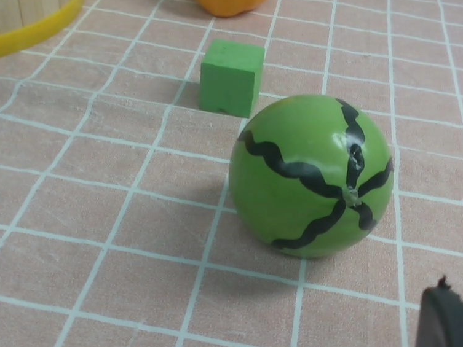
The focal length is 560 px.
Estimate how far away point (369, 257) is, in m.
0.283
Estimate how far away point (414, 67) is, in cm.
43.0
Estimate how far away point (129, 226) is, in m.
0.284
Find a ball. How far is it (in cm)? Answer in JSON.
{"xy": [311, 173], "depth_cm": 22.7}
